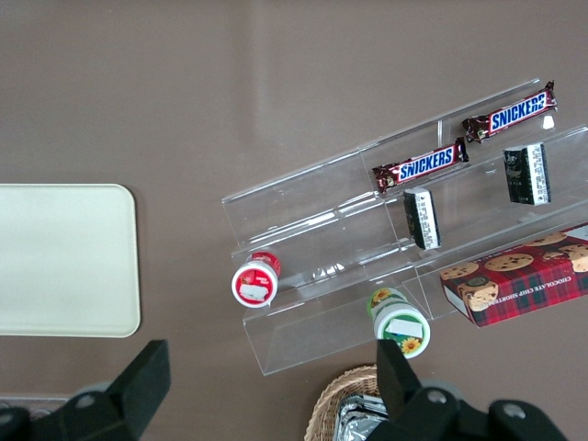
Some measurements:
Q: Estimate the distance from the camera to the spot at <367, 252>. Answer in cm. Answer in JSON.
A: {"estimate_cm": 58.8}
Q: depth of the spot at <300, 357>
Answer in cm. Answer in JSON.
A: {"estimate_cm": 48.6}
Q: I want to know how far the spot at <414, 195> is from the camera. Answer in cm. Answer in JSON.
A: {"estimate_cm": 43.1}
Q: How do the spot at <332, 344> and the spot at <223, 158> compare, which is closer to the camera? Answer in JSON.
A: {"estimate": "spot at <332, 344>"}
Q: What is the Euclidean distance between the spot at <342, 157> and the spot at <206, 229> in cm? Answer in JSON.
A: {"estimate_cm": 24.6}
